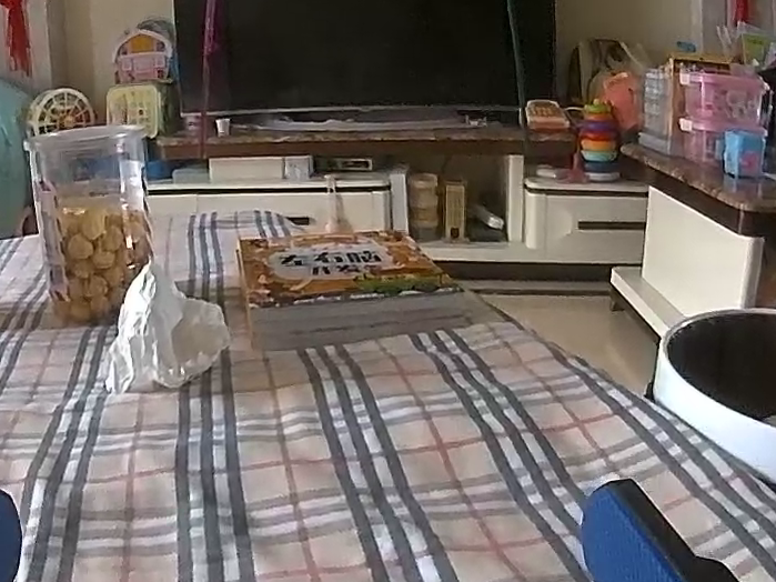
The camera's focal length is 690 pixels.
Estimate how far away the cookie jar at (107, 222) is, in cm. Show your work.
True span ≈ 9.1 cm
Endpoints: (38, 226), (149, 221)
Apparent span = √((149 - 38)² + (226 - 221)²) = 111 px
Depth = focal length · true span / apparent span = 690 · 9.1 / 111 = 56.6 cm
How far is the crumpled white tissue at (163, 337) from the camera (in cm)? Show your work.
True span ≈ 7.4 cm
Endpoints: (123, 392), (192, 298)
Apparent span = √((192 - 123)² + (392 - 298)²) = 117 px
Depth = focal length · true span / apparent span = 690 · 7.4 / 117 = 43.6 cm
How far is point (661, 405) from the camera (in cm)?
34.6
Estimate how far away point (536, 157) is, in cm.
191.5
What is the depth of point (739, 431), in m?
0.29
